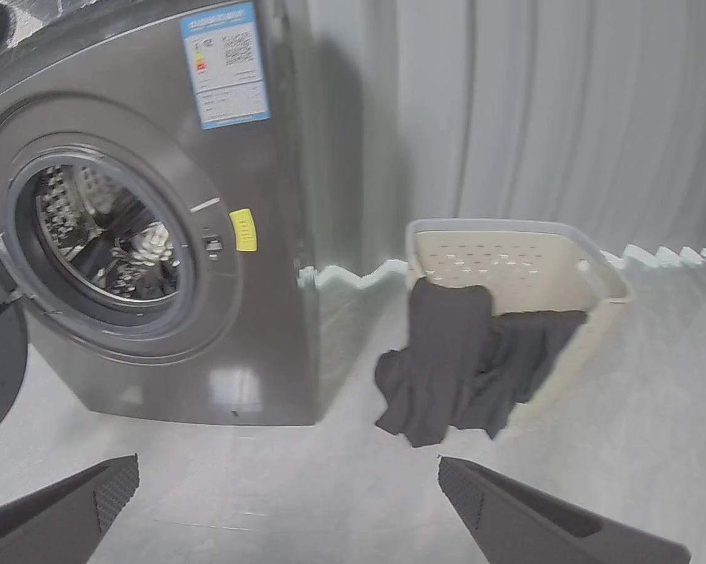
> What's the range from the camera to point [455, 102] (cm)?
The z-distance from the camera to point [455, 102] is 80 cm.
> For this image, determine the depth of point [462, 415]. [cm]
The camera is separated from point [462, 415] by 56 cm.
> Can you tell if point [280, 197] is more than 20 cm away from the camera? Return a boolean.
true
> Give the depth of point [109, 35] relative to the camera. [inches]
Point [109, 35] sits 8 in from the camera.
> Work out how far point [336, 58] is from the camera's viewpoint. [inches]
The camera is separated from point [336, 58] by 29 in.
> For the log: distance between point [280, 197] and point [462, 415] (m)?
From point [280, 197] to point [462, 415] it is 0.48 m.
